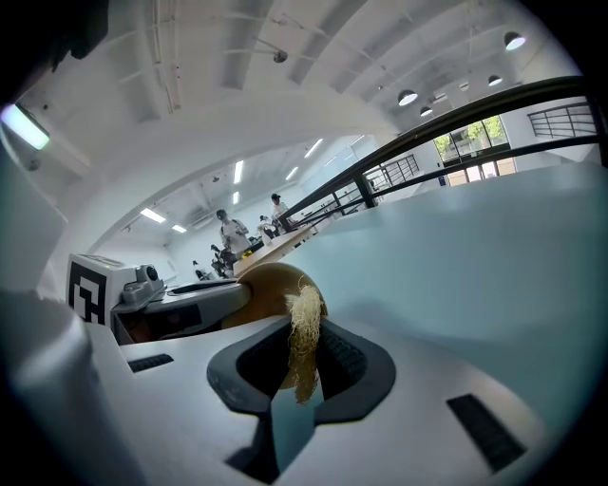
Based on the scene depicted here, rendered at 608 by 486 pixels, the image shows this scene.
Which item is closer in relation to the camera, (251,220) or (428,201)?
(428,201)

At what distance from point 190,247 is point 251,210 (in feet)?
9.852

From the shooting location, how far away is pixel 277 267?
14.2cm

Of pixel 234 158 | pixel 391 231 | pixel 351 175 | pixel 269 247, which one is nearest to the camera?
pixel 391 231

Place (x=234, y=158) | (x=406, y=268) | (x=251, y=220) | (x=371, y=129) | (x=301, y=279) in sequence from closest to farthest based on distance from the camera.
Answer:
(x=301, y=279) → (x=406, y=268) → (x=234, y=158) → (x=371, y=129) → (x=251, y=220)

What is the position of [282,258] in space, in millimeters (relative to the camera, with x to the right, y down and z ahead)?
(-104, 69, 682)

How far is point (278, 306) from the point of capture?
156 mm

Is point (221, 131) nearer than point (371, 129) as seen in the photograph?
Yes

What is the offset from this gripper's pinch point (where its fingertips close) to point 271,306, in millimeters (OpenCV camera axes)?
(-31, 18, 49)

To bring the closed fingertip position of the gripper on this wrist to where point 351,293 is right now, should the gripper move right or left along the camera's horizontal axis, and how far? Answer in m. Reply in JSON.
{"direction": "right", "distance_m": 0.086}

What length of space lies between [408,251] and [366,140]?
6101 mm

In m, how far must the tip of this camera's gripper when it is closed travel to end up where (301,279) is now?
0.037

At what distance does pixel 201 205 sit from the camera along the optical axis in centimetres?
479.3

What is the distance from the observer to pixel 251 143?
196.0 centimetres

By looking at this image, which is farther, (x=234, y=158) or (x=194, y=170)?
(x=234, y=158)

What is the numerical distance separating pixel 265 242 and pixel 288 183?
16.772 feet

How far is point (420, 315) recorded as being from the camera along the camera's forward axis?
122mm

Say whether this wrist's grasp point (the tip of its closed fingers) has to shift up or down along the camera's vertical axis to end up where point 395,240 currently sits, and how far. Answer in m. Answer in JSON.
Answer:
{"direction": "up", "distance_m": 0.062}

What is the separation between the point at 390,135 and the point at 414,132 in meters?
6.393

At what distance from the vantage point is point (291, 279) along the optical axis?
5.67 inches

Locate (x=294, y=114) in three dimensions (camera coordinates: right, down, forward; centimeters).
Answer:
(-21.1, -272.3, 237.8)

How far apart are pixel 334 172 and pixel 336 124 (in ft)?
8.916

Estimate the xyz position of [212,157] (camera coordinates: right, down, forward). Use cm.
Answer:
(-132.9, -126.8, 167.5)

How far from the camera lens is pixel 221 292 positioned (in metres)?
0.118

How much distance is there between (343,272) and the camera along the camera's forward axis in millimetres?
302

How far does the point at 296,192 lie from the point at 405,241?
6.407 m

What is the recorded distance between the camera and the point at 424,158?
15.062 ft
